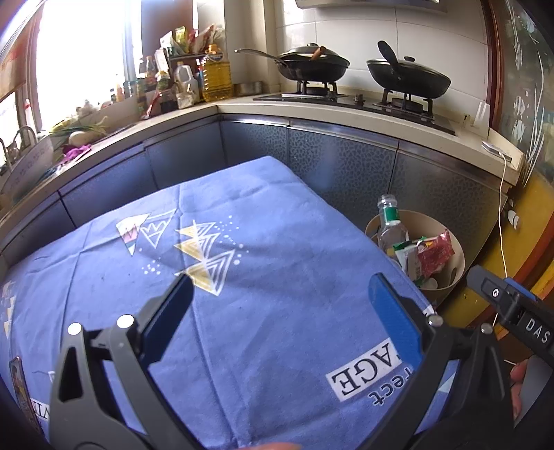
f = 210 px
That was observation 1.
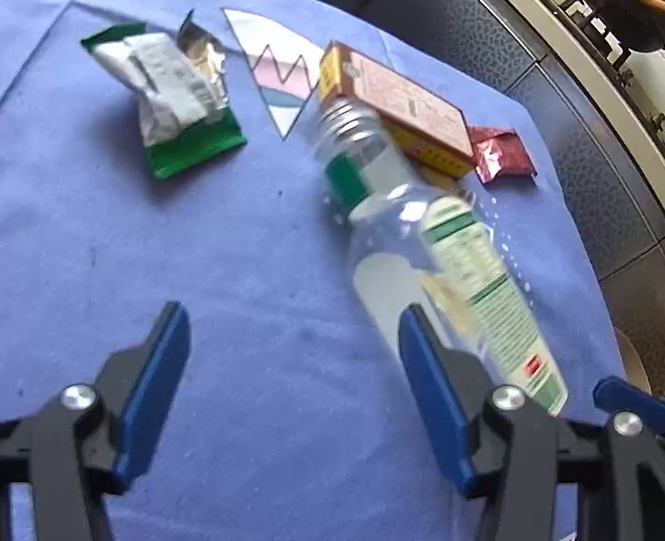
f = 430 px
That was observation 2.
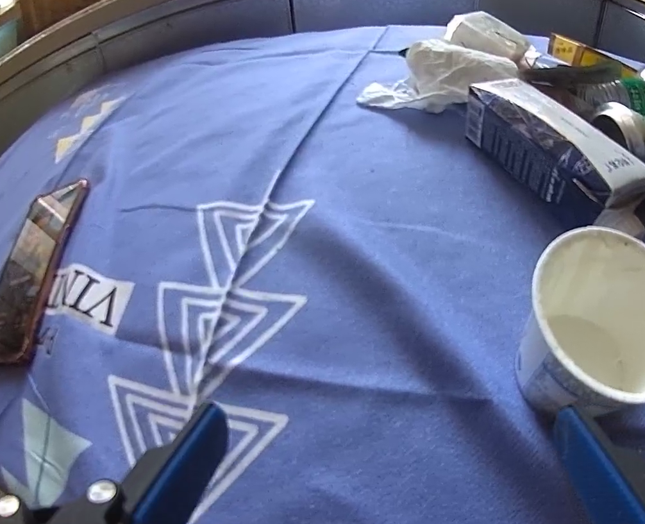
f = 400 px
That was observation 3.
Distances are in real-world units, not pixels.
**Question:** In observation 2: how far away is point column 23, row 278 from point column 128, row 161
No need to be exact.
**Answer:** 8cm

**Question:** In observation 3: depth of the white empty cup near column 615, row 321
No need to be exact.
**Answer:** 14cm

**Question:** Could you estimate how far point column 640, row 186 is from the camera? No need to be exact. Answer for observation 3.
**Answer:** 15cm

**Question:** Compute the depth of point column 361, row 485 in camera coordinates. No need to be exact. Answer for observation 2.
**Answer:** 18cm

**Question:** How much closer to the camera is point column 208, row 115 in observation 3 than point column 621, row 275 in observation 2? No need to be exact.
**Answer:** 29cm

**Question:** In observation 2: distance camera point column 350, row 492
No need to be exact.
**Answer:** 18cm

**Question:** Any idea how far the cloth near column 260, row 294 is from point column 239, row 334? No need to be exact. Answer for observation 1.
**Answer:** 6cm

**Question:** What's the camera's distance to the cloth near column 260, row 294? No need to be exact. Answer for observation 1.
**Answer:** 24cm

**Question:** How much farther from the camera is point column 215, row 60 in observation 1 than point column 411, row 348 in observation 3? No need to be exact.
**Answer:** 67cm

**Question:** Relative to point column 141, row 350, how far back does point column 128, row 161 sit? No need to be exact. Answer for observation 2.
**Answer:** 9cm

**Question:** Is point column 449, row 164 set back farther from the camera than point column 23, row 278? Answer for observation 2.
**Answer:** yes

